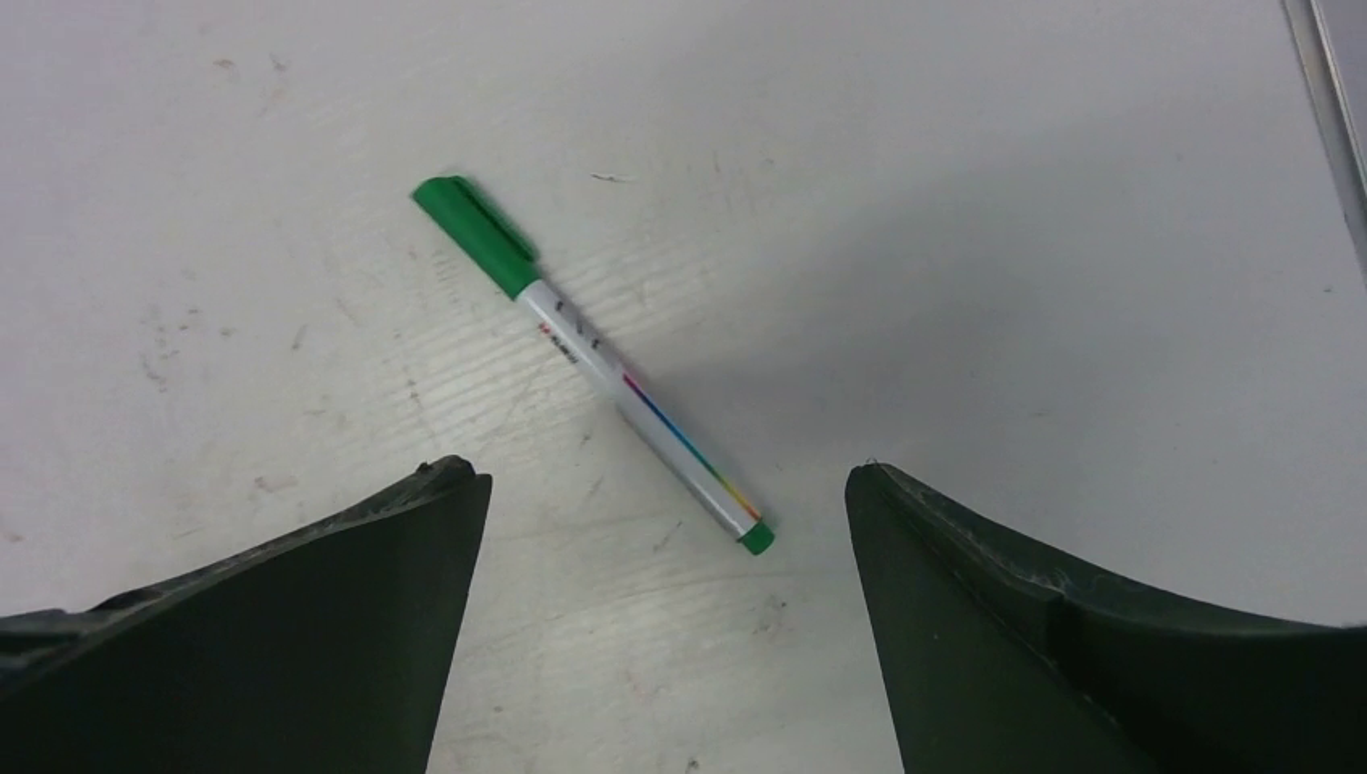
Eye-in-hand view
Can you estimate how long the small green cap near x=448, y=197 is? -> About 1.6 inches.
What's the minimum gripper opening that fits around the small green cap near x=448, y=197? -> About 0.6 inches.
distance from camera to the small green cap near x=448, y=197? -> About 7.8 inches.
